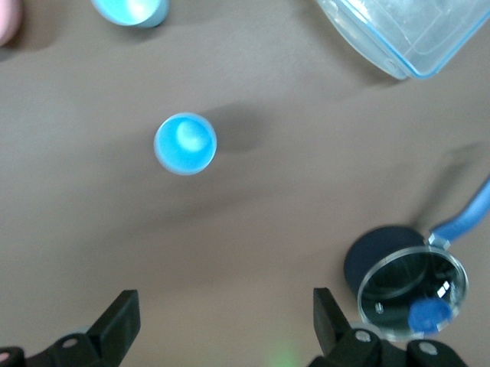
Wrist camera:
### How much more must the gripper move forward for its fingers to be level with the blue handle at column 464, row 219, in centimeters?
24.0 cm.

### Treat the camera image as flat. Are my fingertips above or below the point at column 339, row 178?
The fingertips appear below the point at column 339, row 178 in the camera image.

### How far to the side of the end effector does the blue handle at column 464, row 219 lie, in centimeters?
Looks like 31.5 cm to the right.

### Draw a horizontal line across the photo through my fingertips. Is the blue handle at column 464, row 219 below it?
No.

